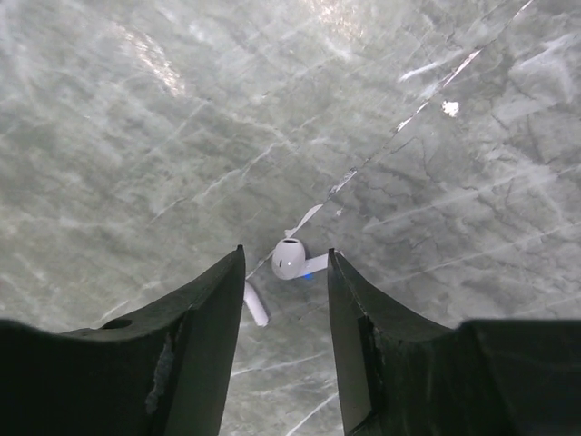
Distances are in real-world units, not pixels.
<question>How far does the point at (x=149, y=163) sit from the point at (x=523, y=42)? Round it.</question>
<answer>Roughly 6 inches in a straight line.</answer>
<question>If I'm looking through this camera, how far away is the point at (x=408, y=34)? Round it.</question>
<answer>I'd say 5 inches.</answer>
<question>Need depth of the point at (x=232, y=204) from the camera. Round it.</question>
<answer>6 inches, roughly.</answer>
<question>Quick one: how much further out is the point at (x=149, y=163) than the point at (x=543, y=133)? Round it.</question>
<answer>That's about 1 inch.</answer>
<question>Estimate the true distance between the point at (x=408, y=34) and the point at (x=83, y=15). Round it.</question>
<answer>Looks like 5 inches.</answer>
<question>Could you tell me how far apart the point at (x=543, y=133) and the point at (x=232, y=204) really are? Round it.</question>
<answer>About 5 inches apart.</answer>
